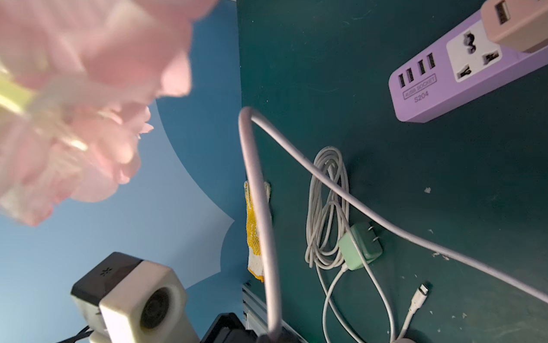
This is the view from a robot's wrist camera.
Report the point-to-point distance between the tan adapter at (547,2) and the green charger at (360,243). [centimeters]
About 25.2cm
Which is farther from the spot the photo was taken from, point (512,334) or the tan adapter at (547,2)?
Point (512,334)
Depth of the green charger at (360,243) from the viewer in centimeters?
About 34.9cm
